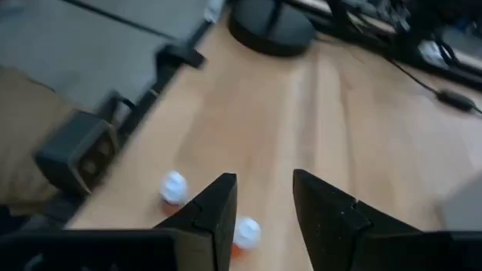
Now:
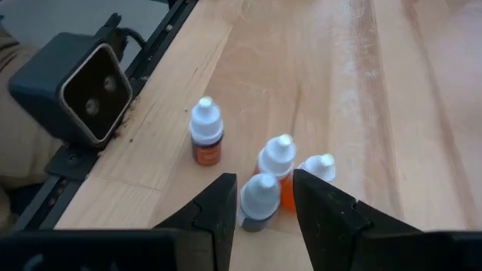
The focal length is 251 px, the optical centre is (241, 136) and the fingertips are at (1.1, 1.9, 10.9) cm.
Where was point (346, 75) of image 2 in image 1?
[287, 147]
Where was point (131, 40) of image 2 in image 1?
[120, 103]
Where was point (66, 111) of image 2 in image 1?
[72, 170]
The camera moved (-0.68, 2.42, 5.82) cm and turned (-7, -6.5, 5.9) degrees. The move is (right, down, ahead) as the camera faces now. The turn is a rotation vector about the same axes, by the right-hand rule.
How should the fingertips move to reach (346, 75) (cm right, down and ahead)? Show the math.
In image 1: (287, 147)
Lens distortion: small
With the camera's turn undone = (287, 147) rotated by (7, 6.5, -5.9) degrees = (317, 110)
Disparity in y = 110 - 75 = 35 px
Pixels from centre = 110 - 136 = -26 px
Depth = (focal length * move down - pixels from centre * move ahead) / disparity = (251 * 2.42 - (-26) * 5.82) / 35 = (607.42 - (-151.32)) / 35 = 758.74 / 35 = 21.7 cm
Right of the camera = (x - centre x) * depth / focal length = (346 - 241) * 21.7 / 251 = 9.1 cm
Down from the camera = (y - centre y) * depth / focal length = (75 - 136) * 21.7 / 251 = -5.3 cm
From the fingertips = (right, down, depth) - fingertips = (9.1, -5.3, 21.7) - (1.1, 1.9, 10.9) = (8.0, -7.2, 10.8) cm
Is that point where the fingertips would close? no
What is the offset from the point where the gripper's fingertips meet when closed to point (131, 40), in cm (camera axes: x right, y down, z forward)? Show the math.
In image 1: (120, 103)
Lens distortion: small
With the camera's turn undone = (120, 103) rotated by (7, 6.5, -5.9) degrees = (147, 84)
Disparity in y = 84 - 40 = 44 px
Pixels from centre = 84 - 136 = -52 px
Depth = (focal length * move down - pixels from centre * move ahead) / disparity = (251 * 2.42 - (-52) * 5.82) / 44 = (607.42 - (-302.64)) / 44 = 910.06 / 44 = 20.7 cm
Right of the camera = (x - centre x) * depth / focal length = (131 - 241) * 20.7 / 251 = -9.1 cm
Down from the camera = (y - centre y) * depth / focal length = (40 - 136) * 20.7 / 251 = -7.9 cm
From the fingertips = (right, down, depth) - fingertips = (-9.1, -7.9, 20.7) - (1.1, 1.9, 10.9) = (-10.2, -9.8, 9.8) cm
Is that point where the fingertips would close? no
